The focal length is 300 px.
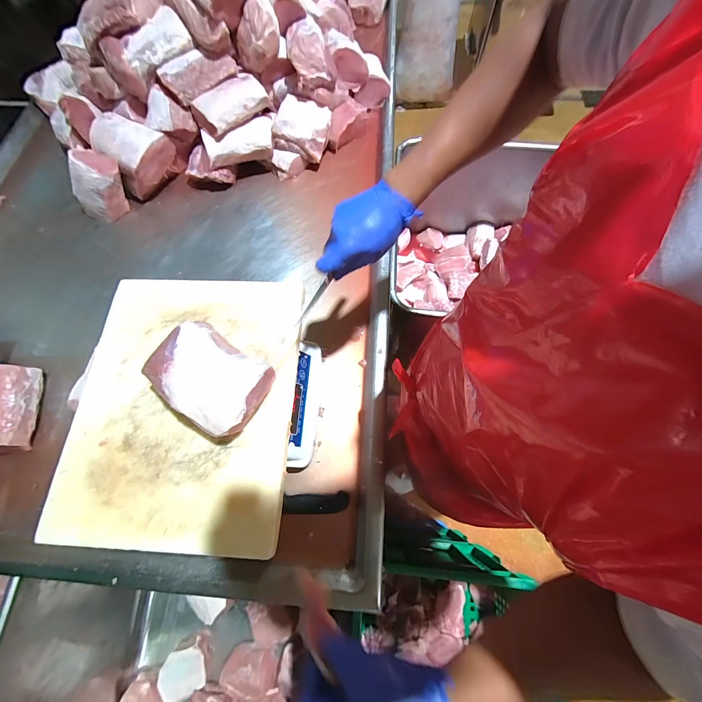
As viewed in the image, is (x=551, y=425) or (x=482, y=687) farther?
(x=482, y=687)

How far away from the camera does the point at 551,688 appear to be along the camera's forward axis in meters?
0.272

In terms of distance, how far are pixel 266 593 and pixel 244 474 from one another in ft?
0.803

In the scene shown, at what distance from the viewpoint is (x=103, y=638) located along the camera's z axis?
0.929 meters

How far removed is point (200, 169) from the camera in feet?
2.597

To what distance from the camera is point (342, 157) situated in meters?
0.874

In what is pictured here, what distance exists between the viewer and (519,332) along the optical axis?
8.41 inches

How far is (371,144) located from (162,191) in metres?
0.615

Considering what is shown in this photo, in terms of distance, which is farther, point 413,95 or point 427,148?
point 413,95

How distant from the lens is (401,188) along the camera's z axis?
36.0 cm

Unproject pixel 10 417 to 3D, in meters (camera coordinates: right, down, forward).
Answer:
(-0.642, 0.126, 0.569)

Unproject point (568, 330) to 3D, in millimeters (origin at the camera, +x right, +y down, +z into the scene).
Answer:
(125, -12, 174)

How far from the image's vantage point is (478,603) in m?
0.757

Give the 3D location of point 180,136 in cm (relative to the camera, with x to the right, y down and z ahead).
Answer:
(-44.2, -55.7, 78.4)

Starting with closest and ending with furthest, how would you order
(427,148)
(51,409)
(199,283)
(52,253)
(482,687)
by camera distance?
(482,687)
(427,148)
(199,283)
(51,409)
(52,253)

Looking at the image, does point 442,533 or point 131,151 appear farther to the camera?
point 442,533

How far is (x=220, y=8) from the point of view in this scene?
681mm

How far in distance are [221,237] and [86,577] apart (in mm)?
721

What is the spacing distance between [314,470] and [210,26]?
1009mm

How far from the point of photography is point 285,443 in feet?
1.351

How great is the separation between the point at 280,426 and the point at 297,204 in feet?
1.998

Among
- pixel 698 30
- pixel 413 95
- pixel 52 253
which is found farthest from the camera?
pixel 413 95

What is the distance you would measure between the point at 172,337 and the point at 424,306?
94.3cm
